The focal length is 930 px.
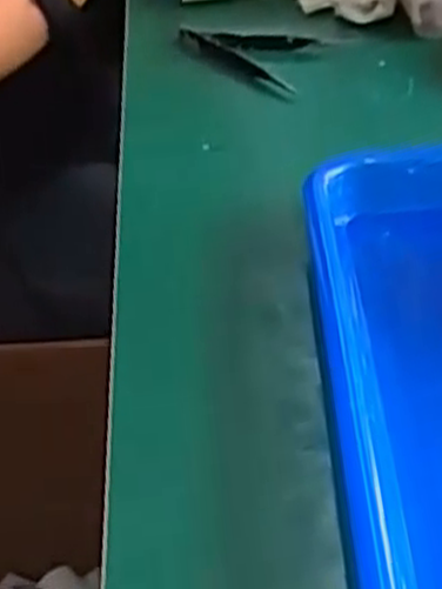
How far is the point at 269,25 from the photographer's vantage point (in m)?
0.636

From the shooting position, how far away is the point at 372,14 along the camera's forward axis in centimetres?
63.6

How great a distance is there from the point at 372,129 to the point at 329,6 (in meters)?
0.132

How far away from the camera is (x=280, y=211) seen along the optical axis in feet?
2.032

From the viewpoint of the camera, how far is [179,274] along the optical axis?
0.644 metres

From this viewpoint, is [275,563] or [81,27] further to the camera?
[81,27]

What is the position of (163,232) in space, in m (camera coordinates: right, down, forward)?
(-0.039, -0.042, 0.647)

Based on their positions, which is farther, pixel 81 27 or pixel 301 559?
pixel 81 27

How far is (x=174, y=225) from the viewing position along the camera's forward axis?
64.5cm

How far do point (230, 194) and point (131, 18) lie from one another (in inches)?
6.73

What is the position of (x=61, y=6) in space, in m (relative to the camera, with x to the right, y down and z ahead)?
(-0.113, -0.203, 0.683)

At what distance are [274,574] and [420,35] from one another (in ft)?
1.348

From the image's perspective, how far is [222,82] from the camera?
60.7 centimetres

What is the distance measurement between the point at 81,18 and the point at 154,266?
0.195 m

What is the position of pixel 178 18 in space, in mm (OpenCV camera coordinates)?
(-29, -191, 666)

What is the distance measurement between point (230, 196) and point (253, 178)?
0.85 inches

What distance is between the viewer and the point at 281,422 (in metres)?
0.375

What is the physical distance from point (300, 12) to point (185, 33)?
0.297 ft

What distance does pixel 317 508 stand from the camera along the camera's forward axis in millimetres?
326

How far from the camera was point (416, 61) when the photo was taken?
1.928 feet

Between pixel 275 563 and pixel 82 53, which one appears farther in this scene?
pixel 82 53
